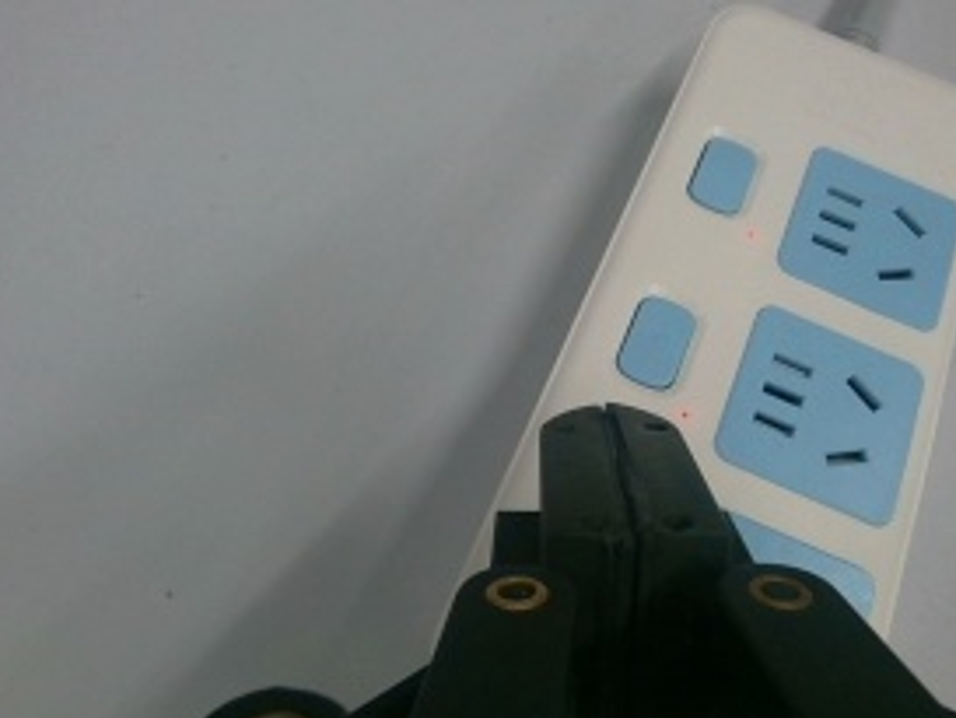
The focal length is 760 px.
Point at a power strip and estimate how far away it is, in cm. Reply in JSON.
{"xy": [765, 323], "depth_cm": 14.7}
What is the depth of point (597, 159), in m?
0.191
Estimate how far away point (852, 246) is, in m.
0.155
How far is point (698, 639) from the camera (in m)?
0.074
